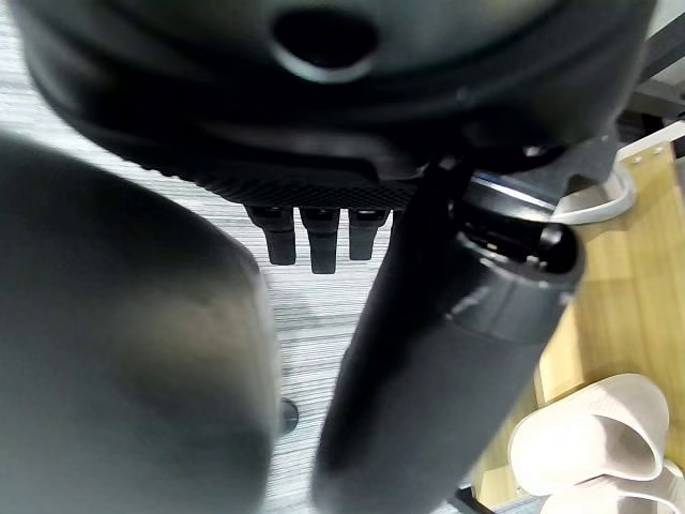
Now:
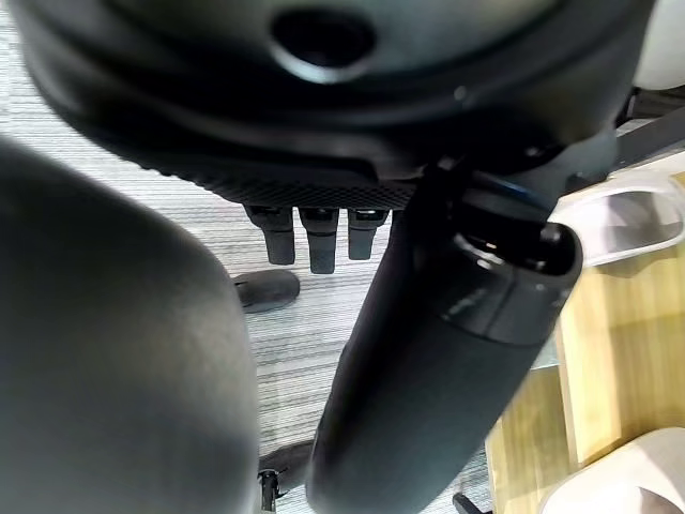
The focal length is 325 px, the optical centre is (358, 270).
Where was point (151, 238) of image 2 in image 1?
on the gripper
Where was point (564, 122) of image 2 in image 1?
on the gripper
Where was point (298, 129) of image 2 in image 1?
on the gripper
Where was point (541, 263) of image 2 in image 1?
on the gripper
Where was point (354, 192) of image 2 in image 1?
on the gripper
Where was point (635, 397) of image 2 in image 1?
[594, 348]
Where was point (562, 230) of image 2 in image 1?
on the gripper
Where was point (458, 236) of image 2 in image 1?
on the gripper
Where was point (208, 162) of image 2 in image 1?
on the gripper
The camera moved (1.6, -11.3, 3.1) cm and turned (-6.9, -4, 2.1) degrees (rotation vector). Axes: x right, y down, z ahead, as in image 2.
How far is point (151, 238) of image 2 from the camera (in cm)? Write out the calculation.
Match in image 1: it moves with the camera, so can't triangulate
Estimated depth ~ 7.7 cm
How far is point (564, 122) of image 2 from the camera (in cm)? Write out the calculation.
Match in image 1: it moves with the camera, so can't triangulate
Estimated depth ~ 5.2 cm
